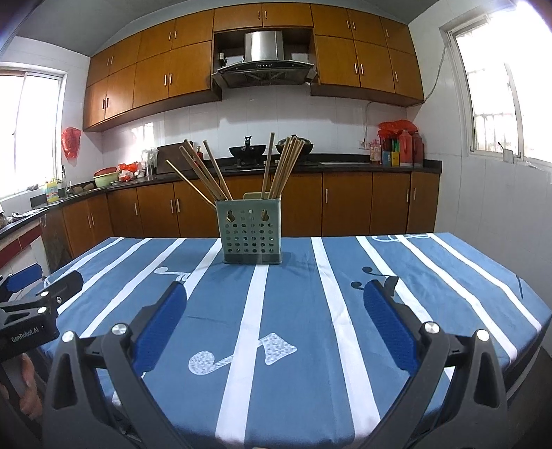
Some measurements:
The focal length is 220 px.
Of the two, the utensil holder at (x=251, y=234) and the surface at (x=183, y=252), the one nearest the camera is the utensil holder at (x=251, y=234).
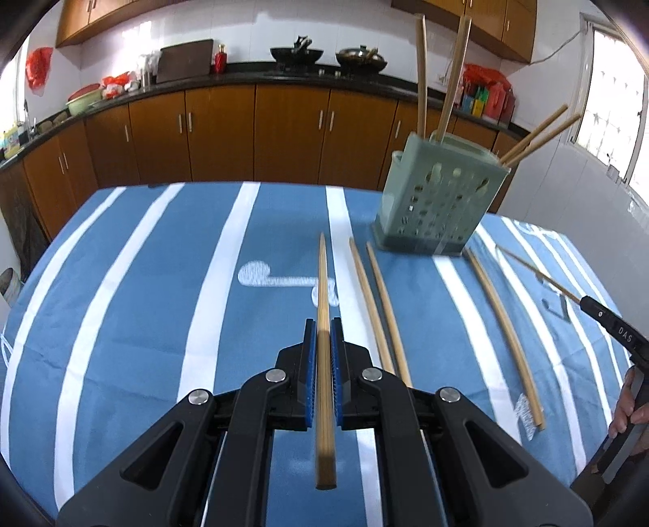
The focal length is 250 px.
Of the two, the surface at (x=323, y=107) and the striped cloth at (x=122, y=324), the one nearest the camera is the striped cloth at (x=122, y=324).
